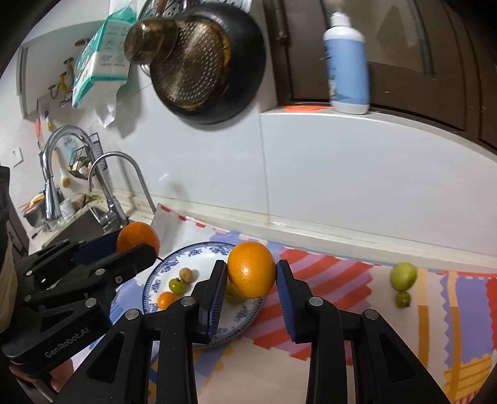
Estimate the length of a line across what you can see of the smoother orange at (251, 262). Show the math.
Physical span ≈ 3.7 cm
Edge pixels: (250, 241), (253, 299)
Span in pixels = √((253 - 250)² + (299 - 241)²) = 58 px
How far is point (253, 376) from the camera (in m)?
0.18
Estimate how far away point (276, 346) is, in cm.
21.3
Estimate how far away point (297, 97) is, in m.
0.28
